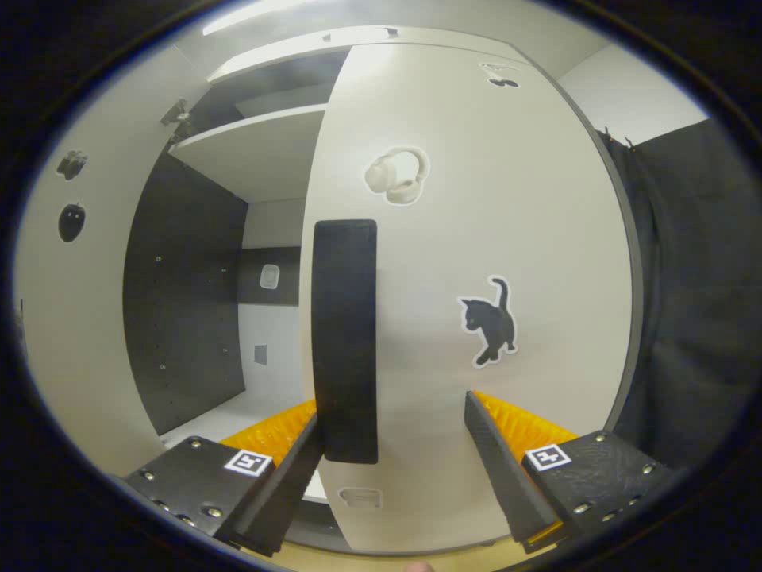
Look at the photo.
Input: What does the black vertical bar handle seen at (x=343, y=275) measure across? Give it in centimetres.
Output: 3.0 centimetres wide.
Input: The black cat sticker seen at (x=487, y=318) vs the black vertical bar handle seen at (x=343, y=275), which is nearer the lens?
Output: The black vertical bar handle is closer.
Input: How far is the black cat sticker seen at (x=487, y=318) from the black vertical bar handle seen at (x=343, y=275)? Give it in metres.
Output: roughly 0.089 metres
